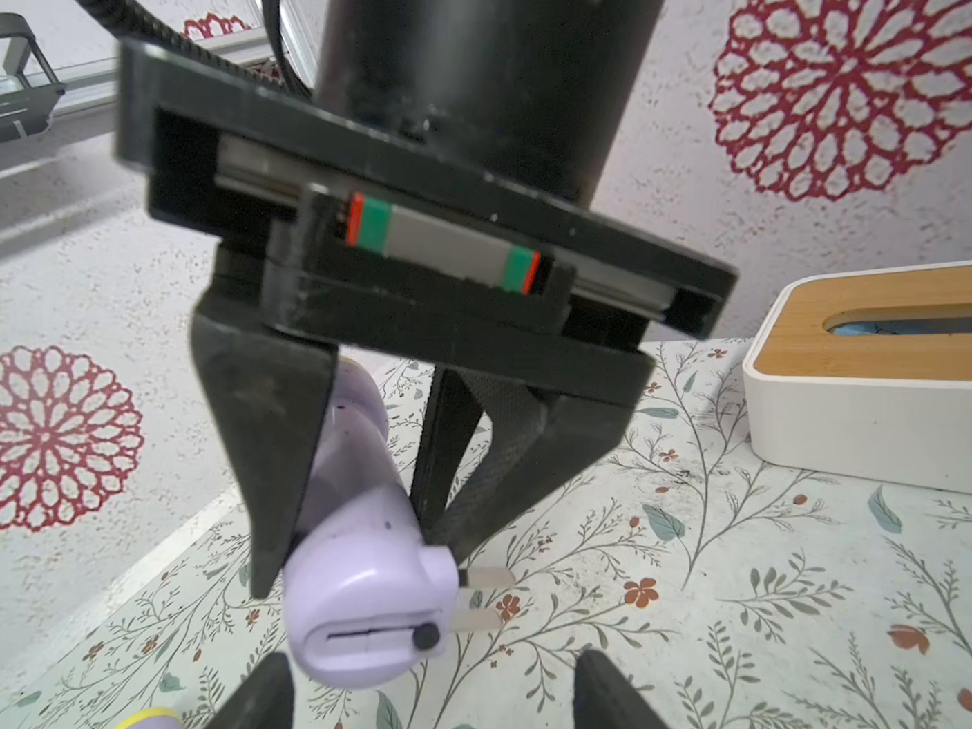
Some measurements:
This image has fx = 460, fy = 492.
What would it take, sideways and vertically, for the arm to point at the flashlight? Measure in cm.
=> left by 1.6cm; up by 1.0cm
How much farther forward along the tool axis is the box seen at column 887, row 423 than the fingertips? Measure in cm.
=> 14.1cm
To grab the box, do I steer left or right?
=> right
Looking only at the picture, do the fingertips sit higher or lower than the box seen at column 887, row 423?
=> lower
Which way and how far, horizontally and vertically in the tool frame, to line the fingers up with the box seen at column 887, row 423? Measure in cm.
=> right by 22.3cm; down by 2.2cm
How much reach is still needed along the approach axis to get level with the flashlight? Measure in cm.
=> 0.6cm
